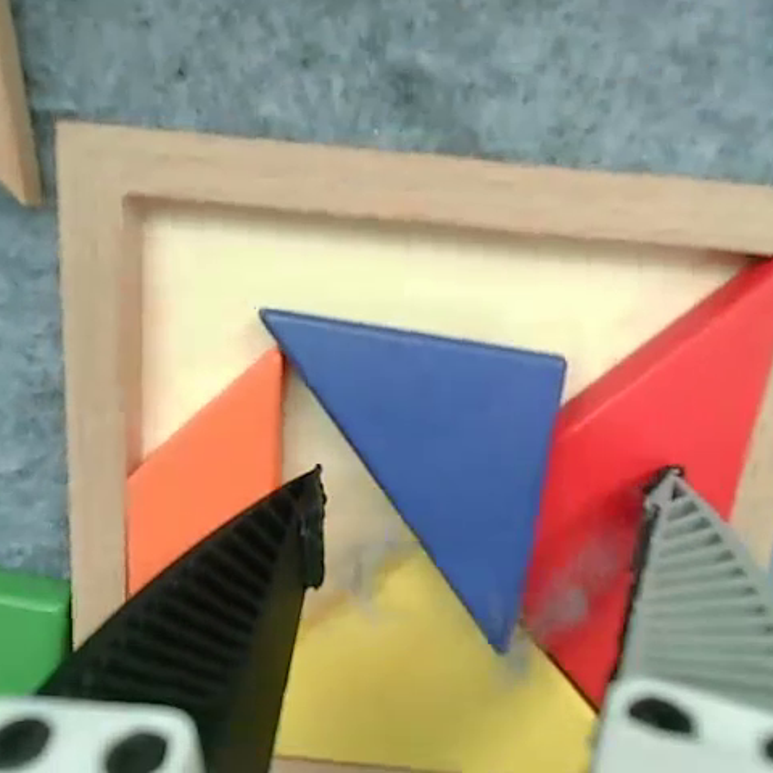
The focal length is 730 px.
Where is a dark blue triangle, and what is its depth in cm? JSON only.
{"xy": [450, 435], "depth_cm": 11.4}
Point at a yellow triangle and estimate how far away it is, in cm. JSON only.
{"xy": [392, 661], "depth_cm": 13.1}
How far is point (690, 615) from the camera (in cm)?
8.7
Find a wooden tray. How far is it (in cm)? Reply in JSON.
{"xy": [94, 324], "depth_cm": 11.4}
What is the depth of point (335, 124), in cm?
11.3
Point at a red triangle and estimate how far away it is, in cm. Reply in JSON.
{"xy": [664, 405], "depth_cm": 11.6}
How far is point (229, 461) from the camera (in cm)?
11.9
